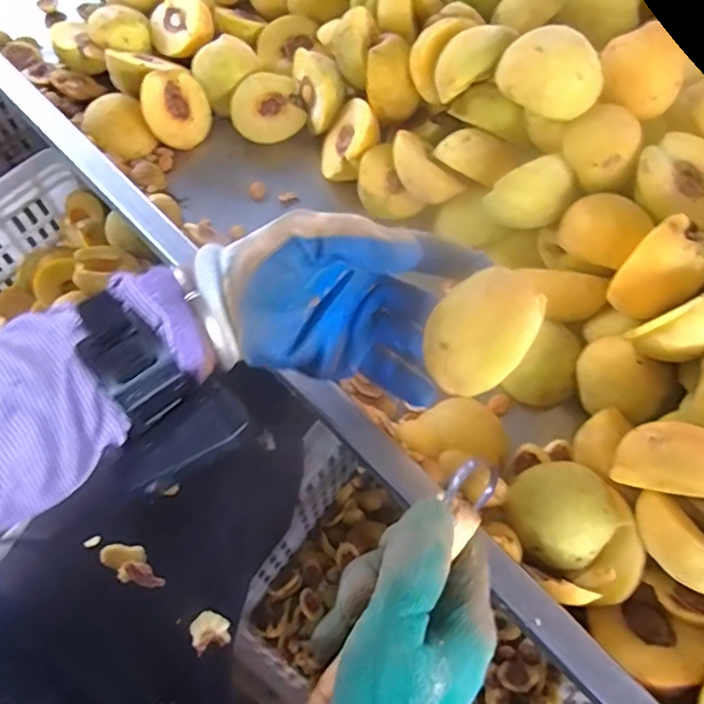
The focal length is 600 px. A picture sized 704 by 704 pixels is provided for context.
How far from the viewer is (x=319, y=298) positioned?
1.081 ft

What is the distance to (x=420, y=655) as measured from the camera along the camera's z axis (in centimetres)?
23.1

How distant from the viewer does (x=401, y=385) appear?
13.50 inches

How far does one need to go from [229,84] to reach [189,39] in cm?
7.1

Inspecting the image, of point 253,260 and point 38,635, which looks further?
point 38,635

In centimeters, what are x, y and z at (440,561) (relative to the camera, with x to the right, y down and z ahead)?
(3.7, 8.9, 25.2)

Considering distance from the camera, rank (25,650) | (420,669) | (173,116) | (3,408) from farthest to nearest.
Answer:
(173,116), (25,650), (3,408), (420,669)

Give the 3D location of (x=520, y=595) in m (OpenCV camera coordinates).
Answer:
(0.089, 0.129, 0.315)

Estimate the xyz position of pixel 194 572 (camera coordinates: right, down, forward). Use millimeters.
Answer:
(-116, 163, 442)

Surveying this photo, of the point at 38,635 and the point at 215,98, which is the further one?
the point at 215,98

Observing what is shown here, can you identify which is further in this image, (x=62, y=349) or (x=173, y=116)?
(x=173, y=116)

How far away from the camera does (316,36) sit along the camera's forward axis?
0.58 m

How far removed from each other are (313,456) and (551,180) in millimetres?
312

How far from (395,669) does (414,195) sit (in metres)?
0.35

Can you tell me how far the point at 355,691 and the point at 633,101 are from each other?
41.3 cm

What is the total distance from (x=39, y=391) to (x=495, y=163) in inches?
13.23

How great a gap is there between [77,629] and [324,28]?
55.4 centimetres

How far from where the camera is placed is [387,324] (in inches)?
14.17

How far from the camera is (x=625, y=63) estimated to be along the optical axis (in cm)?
41.8

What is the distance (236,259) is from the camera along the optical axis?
299 mm

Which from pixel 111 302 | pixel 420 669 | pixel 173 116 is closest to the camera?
pixel 420 669

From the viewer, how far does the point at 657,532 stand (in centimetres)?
32.1

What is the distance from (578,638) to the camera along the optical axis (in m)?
0.31
